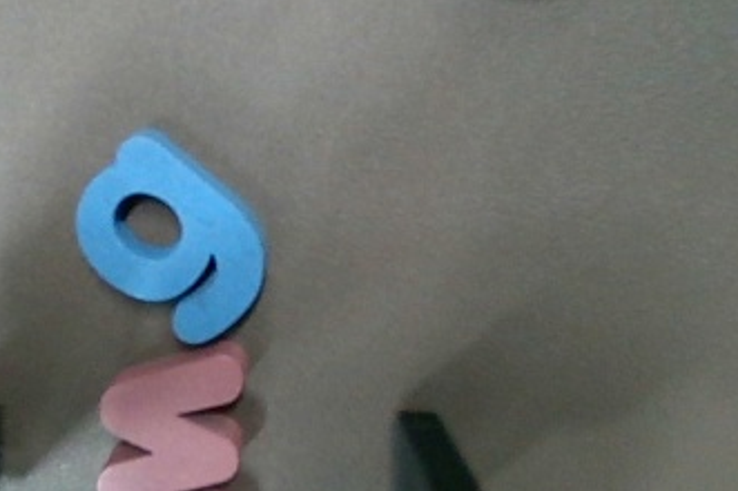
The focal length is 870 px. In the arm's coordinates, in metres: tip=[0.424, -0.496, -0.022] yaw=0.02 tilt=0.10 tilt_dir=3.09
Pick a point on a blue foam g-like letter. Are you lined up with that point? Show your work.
Blue foam g-like letter: at (212, 268)
Going straight down, the gripper lands at: (193, 461)
Gap right in the picture ≈ 0.007 m
Gap up in the picture ≈ 0.041 m
Picture right, in the arm's axes = (cos(yaw), sin(yaw)) = (cos(0.02), sin(0.02)) = (1.000, 0.020)
Picture up, in the arm's axes = (-sin(yaw), cos(yaw)) = (-0.020, 1.000)
Move = gap right × picture right + gap up × picture up = 0.007 × (1.000, 0.020) + 0.041 × (-0.020, 1.000) = (0.006, 0.041) m
Target = tip + move = (0.424, -0.496) + (0.006, 0.041) = (0.430, -0.455) m
Length of the move = √(0.006² + 0.041²) = 0.041 m
Lined up (within 0.02 m)? 0.041 ≥ 0.02, so no
